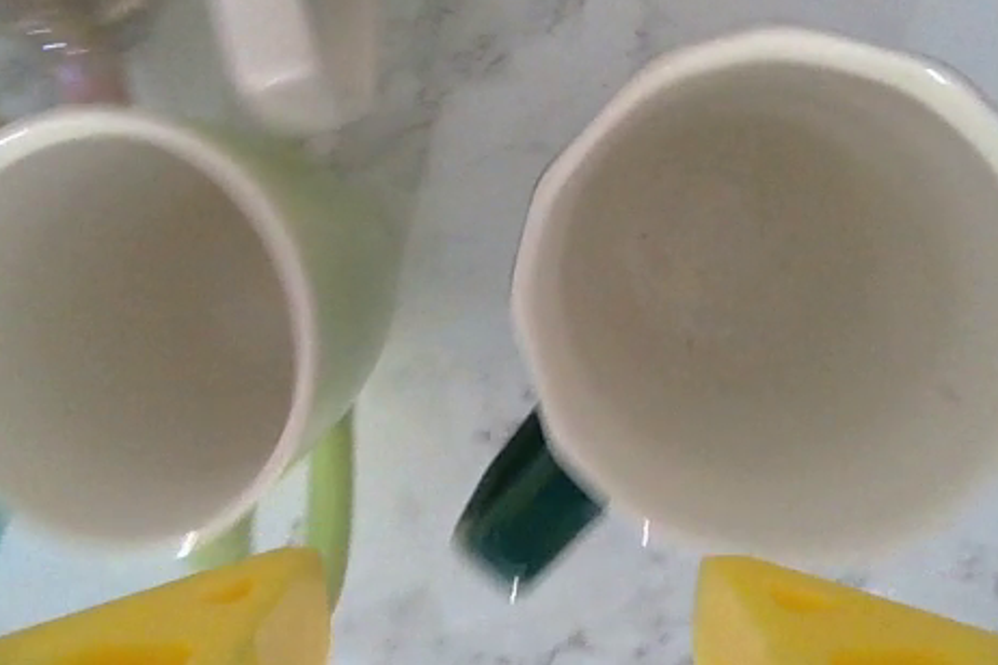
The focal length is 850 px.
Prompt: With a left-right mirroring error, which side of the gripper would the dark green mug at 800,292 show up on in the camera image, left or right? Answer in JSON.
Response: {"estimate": "left"}

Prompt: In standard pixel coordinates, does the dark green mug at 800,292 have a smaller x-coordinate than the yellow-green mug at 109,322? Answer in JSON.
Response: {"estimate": "no"}

